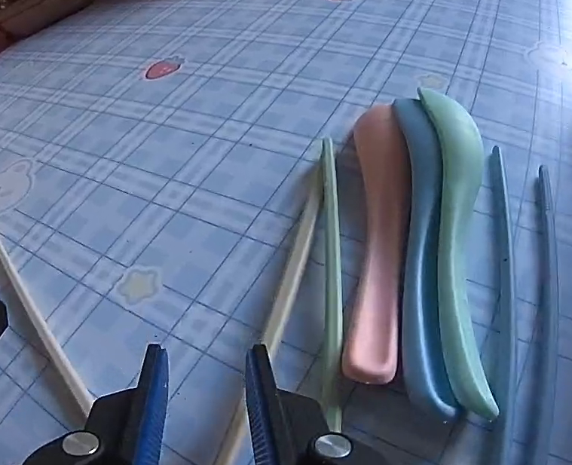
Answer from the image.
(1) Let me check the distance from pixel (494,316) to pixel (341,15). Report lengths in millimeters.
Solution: 249 mm
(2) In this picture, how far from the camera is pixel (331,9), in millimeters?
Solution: 323 mm
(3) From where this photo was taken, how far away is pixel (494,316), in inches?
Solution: 5.9 in
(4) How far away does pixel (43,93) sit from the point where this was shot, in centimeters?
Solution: 30.2 cm
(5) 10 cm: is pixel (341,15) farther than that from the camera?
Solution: yes
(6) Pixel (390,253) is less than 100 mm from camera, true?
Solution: no
